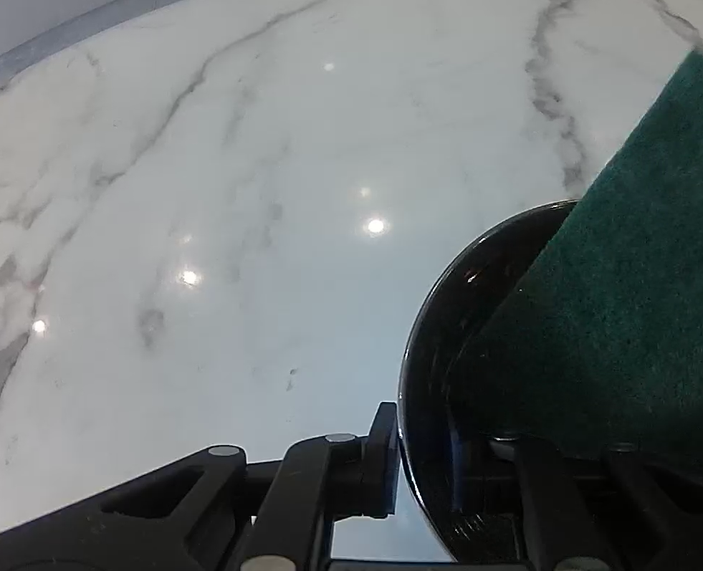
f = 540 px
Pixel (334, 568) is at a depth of 6.2 centimeters.
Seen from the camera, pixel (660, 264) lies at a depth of 13.3 centimeters.
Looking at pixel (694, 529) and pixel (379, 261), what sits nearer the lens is pixel (694, 529).
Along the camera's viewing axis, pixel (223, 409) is 21.8 centimeters out.
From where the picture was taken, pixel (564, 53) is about 28.9 centimeters away.
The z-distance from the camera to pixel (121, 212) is 27.7 centimeters.
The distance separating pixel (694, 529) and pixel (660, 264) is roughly 9.4 centimeters.
